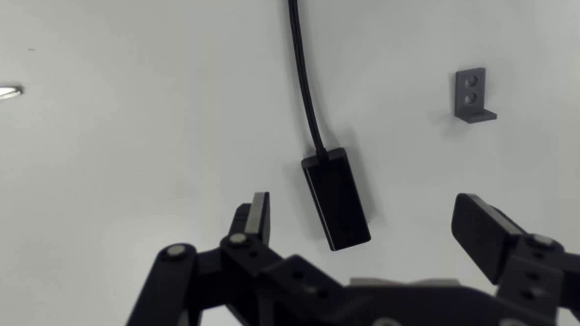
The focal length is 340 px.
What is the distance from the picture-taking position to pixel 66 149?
0.669 ft

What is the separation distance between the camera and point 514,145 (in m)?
0.206

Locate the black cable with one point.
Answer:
[302,70]

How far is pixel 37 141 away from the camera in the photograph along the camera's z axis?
202mm

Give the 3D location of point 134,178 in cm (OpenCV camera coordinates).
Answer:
(-9.6, 0.9, 21.1)

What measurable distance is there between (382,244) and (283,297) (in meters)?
0.160

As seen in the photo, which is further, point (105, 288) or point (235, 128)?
point (105, 288)

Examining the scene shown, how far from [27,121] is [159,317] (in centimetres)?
18.0

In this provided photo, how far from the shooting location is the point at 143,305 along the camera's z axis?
84mm

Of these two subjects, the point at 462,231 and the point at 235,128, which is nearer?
the point at 462,231

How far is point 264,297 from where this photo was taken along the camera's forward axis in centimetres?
9.5

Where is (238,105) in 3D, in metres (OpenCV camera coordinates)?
(-0.030, -0.034, 0.196)

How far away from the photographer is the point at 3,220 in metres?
0.220

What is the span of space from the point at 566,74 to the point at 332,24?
13.8 centimetres

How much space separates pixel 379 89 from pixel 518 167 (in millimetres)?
104

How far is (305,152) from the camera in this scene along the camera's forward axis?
0.207 m

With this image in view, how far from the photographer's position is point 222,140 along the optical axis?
0.203m

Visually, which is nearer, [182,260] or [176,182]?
[182,260]
